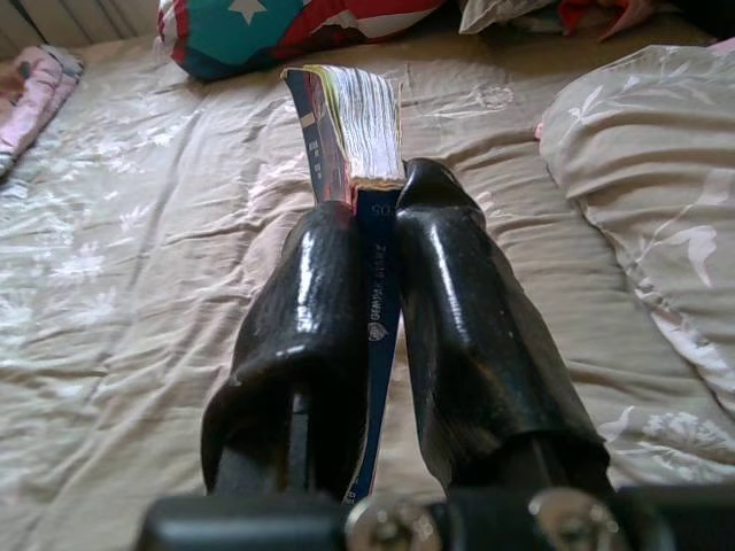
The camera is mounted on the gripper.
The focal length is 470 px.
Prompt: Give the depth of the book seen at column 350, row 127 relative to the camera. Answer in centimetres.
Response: 10 cm

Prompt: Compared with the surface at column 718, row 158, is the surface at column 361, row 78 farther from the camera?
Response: nope

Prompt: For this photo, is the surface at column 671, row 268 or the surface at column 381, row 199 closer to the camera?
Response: the surface at column 381, row 199

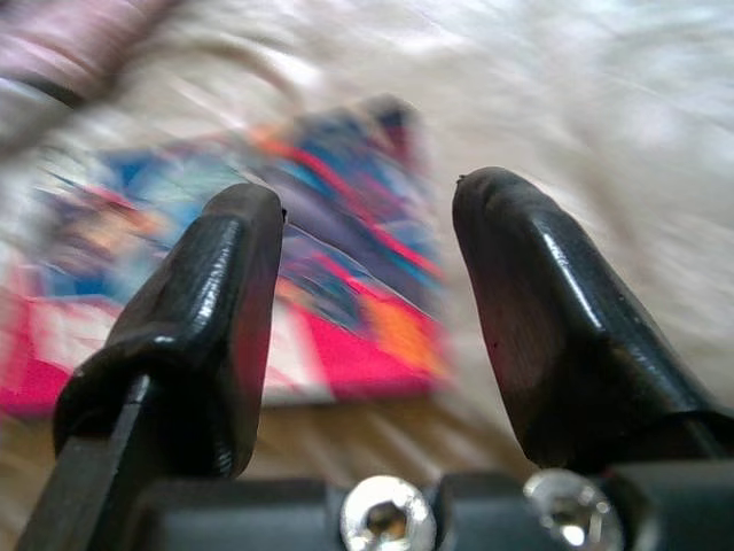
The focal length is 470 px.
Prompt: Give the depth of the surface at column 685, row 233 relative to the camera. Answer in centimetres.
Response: 21 cm

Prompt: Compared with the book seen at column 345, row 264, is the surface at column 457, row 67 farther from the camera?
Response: yep

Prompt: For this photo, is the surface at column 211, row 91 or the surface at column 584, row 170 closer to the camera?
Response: the surface at column 584, row 170

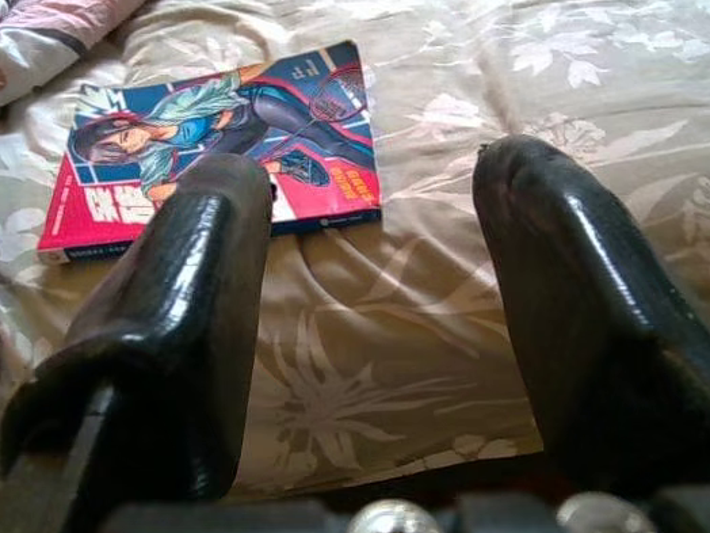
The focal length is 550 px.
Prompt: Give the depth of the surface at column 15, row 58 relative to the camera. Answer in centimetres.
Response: 41 cm

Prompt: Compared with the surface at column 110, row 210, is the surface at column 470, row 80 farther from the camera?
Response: yep

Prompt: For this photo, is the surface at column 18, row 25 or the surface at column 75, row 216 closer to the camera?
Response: the surface at column 75, row 216

